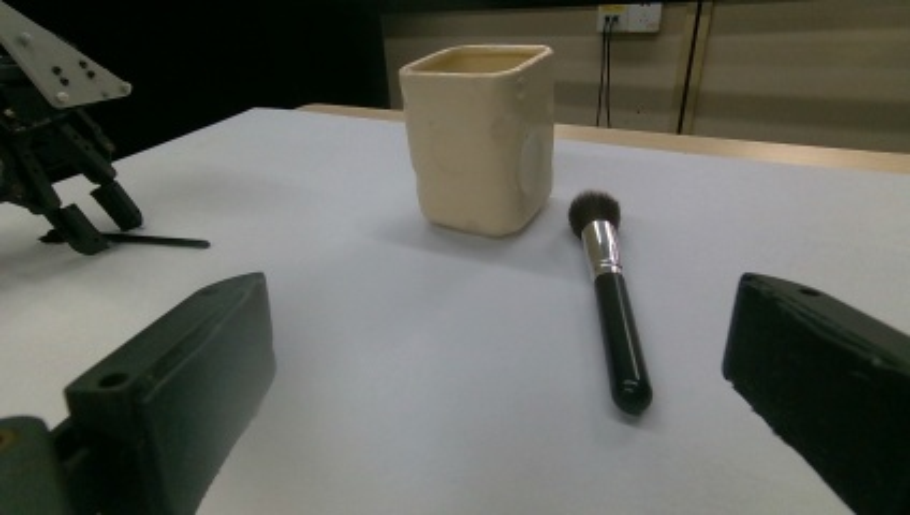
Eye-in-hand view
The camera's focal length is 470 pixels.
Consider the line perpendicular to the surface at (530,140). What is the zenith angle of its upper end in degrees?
around 90 deg
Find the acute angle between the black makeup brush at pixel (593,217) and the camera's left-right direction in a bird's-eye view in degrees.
around 79 deg
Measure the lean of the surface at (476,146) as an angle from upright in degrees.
around 1 deg
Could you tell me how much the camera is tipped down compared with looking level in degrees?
around 34 deg
